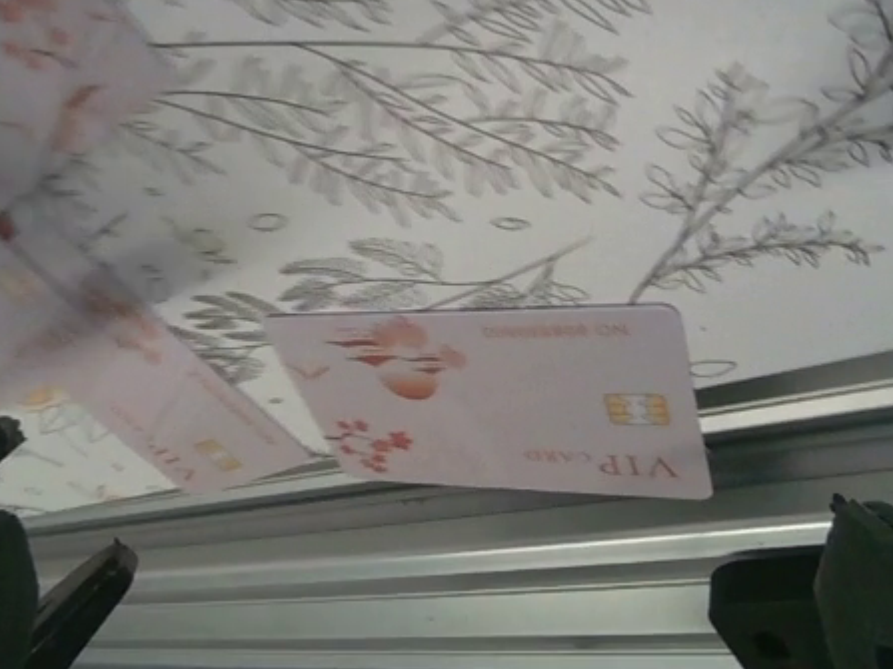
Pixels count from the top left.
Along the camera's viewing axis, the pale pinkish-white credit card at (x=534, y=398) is 6.7 inches out.
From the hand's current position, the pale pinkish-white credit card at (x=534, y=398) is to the right.
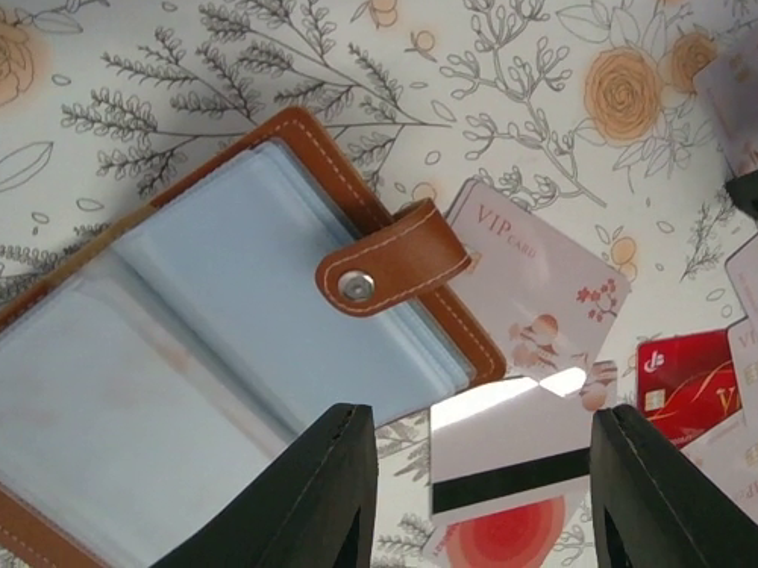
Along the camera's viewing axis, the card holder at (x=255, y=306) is 7.6 inches out.
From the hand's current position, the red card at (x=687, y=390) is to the right.
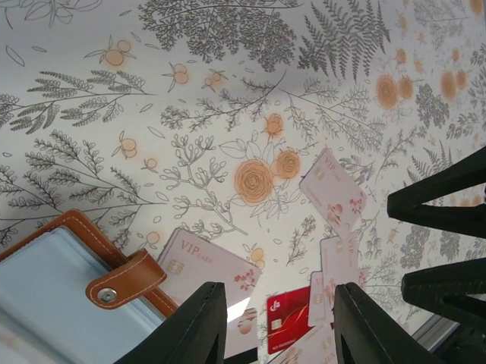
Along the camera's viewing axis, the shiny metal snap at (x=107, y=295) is 7.3 inches out.
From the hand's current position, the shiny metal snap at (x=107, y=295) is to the left.
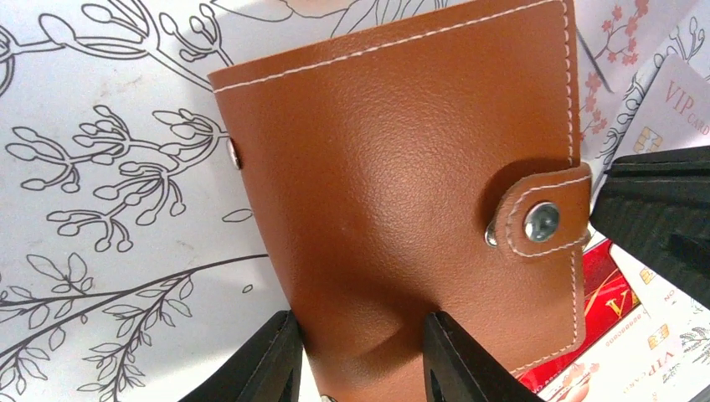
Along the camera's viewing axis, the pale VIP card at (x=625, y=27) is 4.1 inches out.
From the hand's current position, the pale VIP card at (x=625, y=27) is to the right.
